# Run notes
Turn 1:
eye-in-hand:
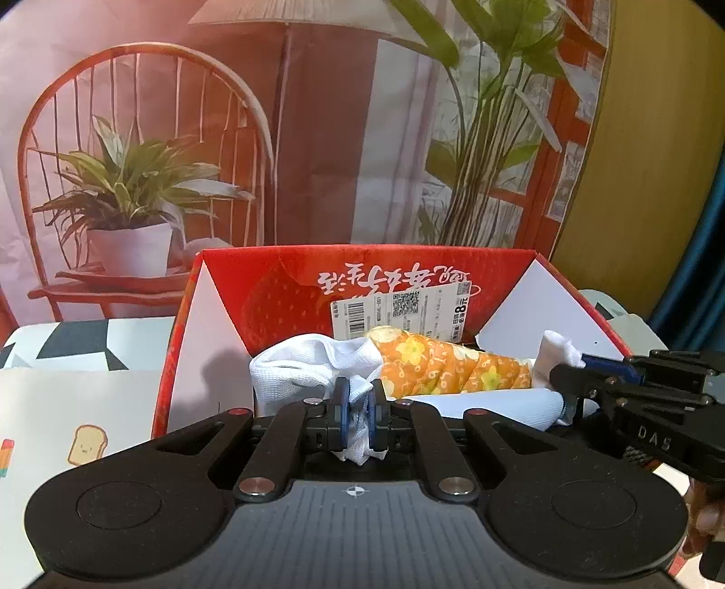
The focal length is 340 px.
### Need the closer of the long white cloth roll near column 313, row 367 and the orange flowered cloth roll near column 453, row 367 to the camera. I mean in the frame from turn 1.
The long white cloth roll is closer to the camera.

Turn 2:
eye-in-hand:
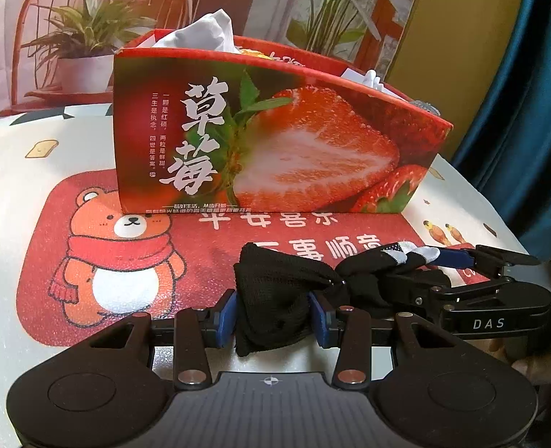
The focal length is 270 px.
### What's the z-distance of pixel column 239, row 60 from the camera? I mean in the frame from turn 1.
That's 298 mm.

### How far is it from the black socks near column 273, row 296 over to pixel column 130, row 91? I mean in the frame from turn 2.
They're about 150 mm apart.

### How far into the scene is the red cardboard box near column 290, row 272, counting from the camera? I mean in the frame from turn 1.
Somewhere near 257 mm.

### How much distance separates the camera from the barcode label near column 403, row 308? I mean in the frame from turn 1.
Roughly 300 mm.

